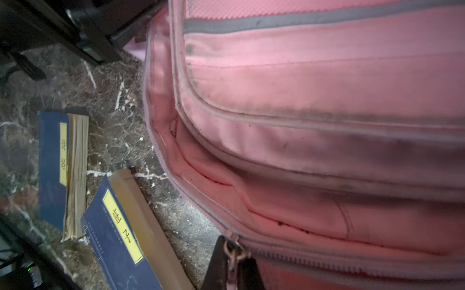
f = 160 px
**If the image is split into two equal columns numbered 0 and 1 from the left, which holds the book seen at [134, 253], column 1 or column 0?**
Column 0

**To drag a selection box from the center of the book to the center of the grey strip in top-origin pixel coordinates, would the y displacement be negative or positive?**
Negative

**Pushing it away from the image centre, which direction does the bag seen at [356, 67] go: right or left?**
Right

**To crop the grey strip out of this picture while leaving the book in, which edge, right or left, should the crop come from?**
Right

**Which side edge, left or right, would the bag seen at [356, 67] leave the frame through if it took the longest horizontal path out?**
Left

